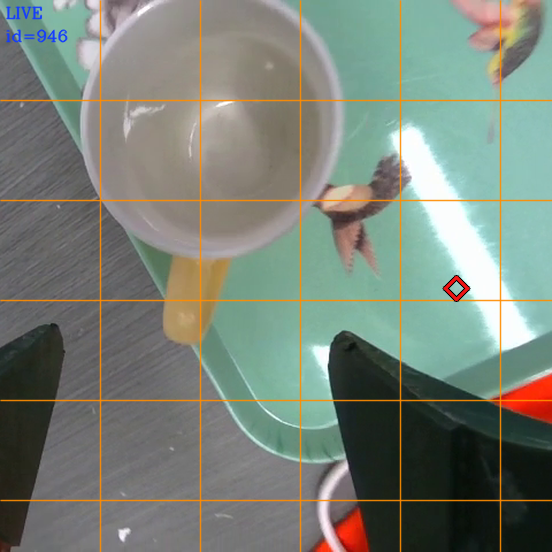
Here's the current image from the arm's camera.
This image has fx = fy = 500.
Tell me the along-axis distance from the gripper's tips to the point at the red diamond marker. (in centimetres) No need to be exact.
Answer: approximately 7 centimeters
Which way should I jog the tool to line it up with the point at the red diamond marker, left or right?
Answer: right
